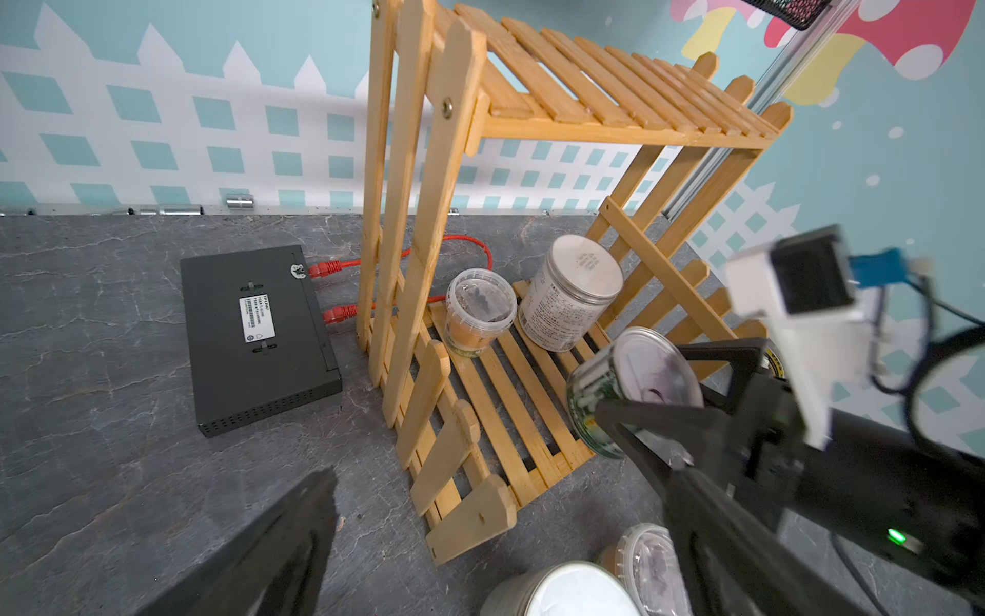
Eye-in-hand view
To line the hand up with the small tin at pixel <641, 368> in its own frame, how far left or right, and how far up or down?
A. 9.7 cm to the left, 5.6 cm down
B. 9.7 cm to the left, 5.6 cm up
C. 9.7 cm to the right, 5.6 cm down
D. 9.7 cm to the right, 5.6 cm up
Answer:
C
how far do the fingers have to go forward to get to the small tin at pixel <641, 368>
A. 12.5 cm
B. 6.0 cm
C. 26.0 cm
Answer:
A
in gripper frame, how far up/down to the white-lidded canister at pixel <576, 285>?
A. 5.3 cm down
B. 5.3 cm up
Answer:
A
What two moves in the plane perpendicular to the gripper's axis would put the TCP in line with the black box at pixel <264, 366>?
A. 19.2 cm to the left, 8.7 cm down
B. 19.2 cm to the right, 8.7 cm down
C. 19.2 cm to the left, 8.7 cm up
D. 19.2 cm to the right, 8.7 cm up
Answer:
A
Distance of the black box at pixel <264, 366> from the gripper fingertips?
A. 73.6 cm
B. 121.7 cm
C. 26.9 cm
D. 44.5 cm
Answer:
C
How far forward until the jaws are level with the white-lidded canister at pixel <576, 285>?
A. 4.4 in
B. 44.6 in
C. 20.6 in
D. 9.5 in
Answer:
D
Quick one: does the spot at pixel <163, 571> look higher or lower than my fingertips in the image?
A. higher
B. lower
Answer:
B
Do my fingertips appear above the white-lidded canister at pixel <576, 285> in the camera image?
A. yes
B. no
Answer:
B
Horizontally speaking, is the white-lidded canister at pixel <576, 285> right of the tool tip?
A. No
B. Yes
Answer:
B
